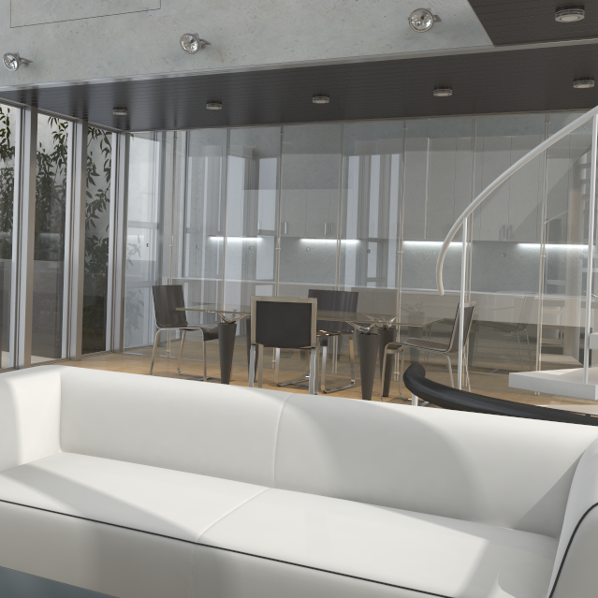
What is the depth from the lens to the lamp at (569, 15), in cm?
470.8
